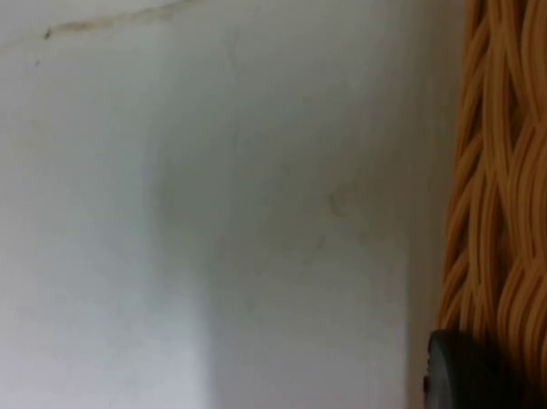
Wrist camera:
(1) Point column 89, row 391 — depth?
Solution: 14.3 cm
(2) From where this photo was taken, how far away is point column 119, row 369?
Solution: 14.5 cm
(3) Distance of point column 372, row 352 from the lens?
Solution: 17.5 cm
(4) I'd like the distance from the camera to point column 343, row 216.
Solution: 16.6 cm
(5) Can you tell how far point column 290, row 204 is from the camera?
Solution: 15.9 cm
